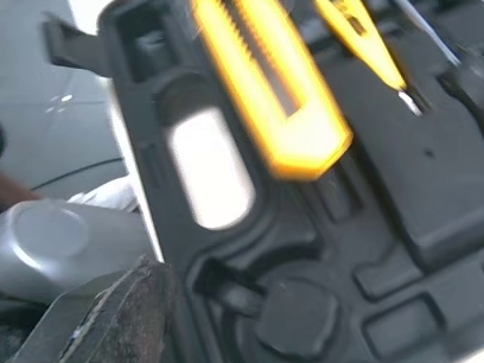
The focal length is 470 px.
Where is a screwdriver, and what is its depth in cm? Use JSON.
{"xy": [338, 4], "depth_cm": 21.0}
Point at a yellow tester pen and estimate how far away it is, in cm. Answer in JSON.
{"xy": [301, 138], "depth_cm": 14.3}
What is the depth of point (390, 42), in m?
0.197
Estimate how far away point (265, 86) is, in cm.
15.0
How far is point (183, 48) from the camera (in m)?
0.225
